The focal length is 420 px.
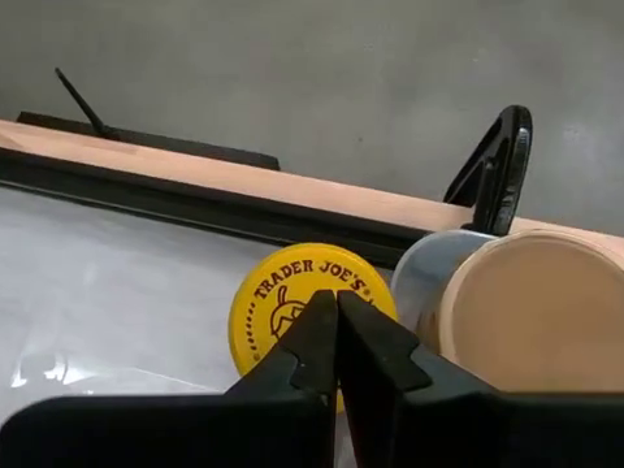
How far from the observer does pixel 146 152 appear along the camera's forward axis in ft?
0.845

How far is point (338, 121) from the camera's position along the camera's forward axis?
4.023 feet

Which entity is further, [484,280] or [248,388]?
[484,280]

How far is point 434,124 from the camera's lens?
47.89 inches

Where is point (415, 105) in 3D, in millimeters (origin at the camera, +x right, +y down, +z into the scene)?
(299, -371, 1236)

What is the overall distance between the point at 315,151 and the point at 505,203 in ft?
3.377

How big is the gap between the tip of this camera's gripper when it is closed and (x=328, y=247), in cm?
1.7

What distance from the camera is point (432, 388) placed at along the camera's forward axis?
0.199ft

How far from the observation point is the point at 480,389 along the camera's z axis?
0.061 meters

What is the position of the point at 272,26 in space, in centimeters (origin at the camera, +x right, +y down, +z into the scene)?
(-12.6, -65.8, 133.8)

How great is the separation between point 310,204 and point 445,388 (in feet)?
0.616

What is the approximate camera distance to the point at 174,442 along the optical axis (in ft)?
0.116

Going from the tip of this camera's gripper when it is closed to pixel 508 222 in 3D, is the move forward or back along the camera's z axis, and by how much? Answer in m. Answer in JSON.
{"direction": "forward", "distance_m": 0.087}

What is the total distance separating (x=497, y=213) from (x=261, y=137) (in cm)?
108.1

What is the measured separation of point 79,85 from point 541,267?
59.02 inches

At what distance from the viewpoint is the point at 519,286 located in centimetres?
11.3

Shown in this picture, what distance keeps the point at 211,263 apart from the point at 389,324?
0.173 metres

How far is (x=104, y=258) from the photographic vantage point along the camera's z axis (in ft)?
0.802

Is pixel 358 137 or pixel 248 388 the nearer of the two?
pixel 248 388

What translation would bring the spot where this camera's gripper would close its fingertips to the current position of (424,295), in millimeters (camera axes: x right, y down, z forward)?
(32, 2, 39)

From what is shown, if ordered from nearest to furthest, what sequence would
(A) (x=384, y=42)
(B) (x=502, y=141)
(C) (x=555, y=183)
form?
(B) (x=502, y=141) < (C) (x=555, y=183) < (A) (x=384, y=42)

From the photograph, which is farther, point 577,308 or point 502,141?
point 502,141

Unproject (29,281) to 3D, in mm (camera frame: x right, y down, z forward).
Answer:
(-167, 28, 242)

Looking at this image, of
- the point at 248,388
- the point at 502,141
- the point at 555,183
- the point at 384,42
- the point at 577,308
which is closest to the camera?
the point at 248,388

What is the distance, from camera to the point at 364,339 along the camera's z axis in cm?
7.7

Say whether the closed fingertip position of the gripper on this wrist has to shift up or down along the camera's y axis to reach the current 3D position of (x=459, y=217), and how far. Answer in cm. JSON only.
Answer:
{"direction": "up", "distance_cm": 2.8}

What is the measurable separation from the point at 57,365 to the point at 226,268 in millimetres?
107
